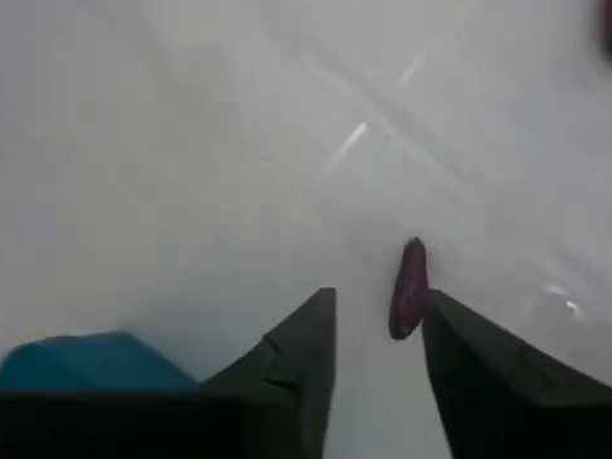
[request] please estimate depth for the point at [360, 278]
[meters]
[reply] Looks like 0.255 meters.
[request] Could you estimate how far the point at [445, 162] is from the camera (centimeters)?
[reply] Close to 24.8 centimeters.
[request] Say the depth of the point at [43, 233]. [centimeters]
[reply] About 28.6 centimeters from the camera.
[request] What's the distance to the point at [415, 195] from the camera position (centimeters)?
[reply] It's 25.1 centimeters away.
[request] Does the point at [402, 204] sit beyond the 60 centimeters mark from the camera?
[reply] No.
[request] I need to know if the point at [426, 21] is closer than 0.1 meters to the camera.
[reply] No.
